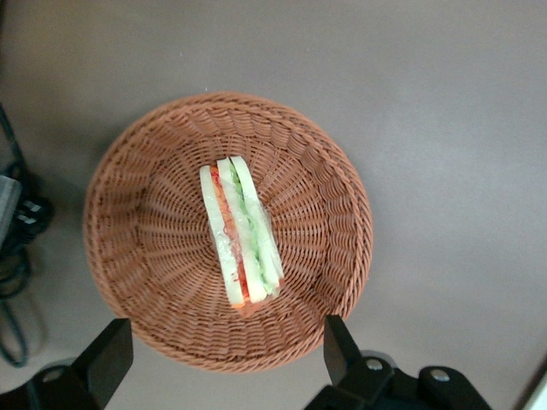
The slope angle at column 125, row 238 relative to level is 61°.
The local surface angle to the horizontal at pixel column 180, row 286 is 3°.
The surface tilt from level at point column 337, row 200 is 62°.
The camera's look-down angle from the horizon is 79°.
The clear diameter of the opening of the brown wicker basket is 0.273 m.
